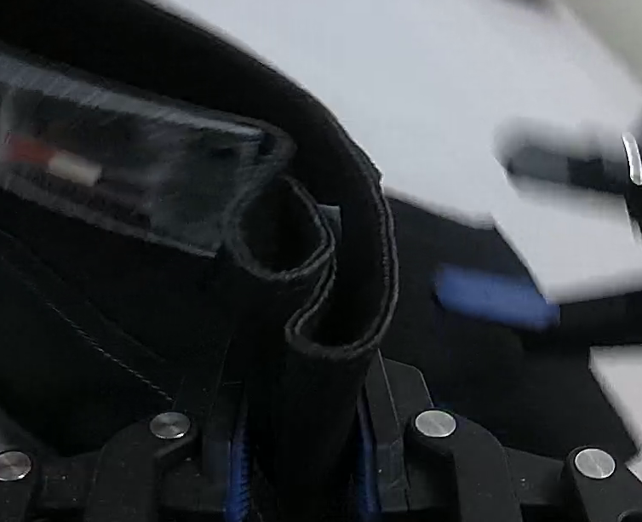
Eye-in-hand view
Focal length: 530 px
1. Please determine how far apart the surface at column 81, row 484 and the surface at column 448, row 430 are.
5.8 centimeters
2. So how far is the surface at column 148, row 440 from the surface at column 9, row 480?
2.4 centimeters
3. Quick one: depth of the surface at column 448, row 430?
8.0 centimeters
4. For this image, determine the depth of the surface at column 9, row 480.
6.3 centimeters
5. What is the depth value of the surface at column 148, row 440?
7.8 centimeters
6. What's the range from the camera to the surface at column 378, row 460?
7.7 centimeters
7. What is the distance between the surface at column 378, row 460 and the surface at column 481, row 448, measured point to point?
1.6 centimeters
